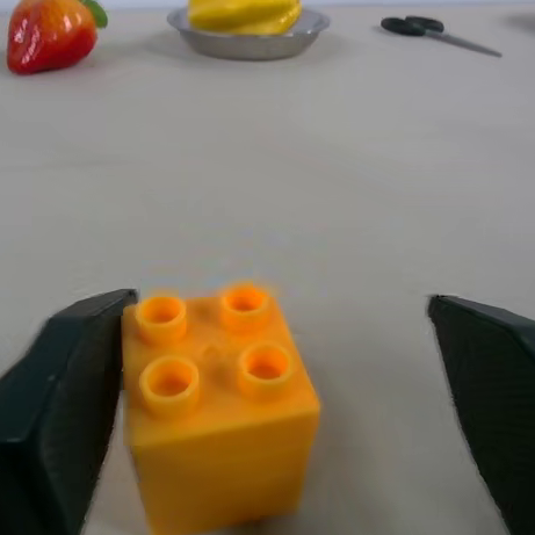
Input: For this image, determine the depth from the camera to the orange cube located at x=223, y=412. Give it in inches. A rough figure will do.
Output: 3 in
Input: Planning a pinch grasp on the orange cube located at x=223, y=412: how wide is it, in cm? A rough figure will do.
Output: 3 cm
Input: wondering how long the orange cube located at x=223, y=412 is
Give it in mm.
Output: 51 mm
